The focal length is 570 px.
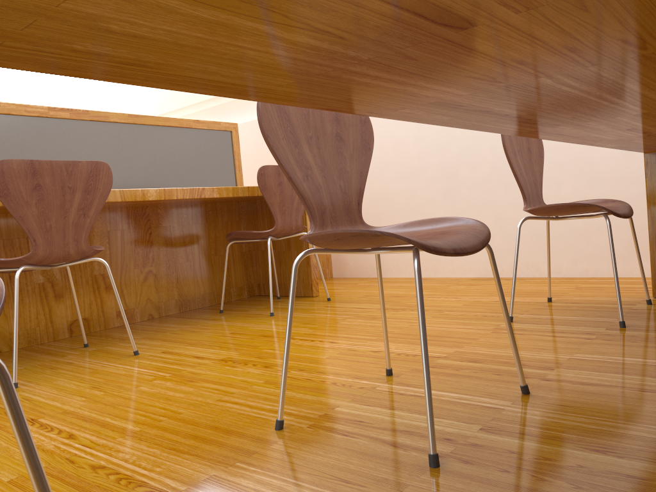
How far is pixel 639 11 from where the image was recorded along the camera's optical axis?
16.9 inches

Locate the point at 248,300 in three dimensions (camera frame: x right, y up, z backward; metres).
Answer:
(-0.44, -0.30, -3.19)

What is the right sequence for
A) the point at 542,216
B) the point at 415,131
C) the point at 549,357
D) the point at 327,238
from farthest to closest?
the point at 415,131
the point at 542,216
the point at 549,357
the point at 327,238

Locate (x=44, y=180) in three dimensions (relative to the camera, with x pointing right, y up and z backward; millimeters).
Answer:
(-891, 206, -1785)

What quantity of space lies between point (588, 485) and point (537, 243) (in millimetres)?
2351

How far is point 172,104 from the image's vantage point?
4943 millimetres

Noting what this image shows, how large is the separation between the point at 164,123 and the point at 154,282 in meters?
0.83

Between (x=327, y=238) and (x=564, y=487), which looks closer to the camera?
(x=564, y=487)

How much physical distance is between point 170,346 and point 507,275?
6.27 feet

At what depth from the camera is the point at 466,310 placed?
2292 millimetres

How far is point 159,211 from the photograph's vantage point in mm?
2874

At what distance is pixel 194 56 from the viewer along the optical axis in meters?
0.44

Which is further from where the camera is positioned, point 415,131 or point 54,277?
point 415,131

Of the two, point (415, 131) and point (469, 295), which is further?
point (415, 131)

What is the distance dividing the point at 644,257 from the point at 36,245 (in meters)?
2.60

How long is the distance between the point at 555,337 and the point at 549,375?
0.39 m

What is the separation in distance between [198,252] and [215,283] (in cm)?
20

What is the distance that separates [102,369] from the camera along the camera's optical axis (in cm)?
183

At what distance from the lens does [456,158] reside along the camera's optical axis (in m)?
3.29

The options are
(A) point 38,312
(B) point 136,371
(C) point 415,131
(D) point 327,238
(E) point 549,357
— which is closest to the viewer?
(D) point 327,238

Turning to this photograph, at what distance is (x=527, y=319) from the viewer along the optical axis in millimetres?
2005

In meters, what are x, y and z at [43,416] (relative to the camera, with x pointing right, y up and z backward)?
(-0.70, -0.42, -1.40)

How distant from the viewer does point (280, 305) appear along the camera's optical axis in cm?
287
